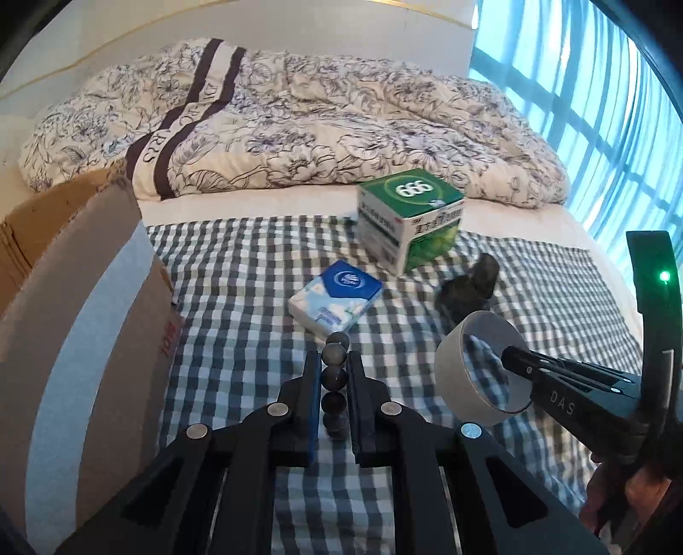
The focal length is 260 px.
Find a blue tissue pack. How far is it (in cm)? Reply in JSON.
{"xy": [337, 299], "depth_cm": 21.9}
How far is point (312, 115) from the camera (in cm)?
48.4
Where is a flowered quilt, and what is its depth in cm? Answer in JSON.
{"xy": [298, 119], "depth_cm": 43.9}
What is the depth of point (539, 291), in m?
0.269
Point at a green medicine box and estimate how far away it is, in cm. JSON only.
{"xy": [409, 217], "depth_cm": 21.0}
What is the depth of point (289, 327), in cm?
21.8
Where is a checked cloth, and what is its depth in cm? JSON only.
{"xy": [239, 273], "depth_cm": 25.3}
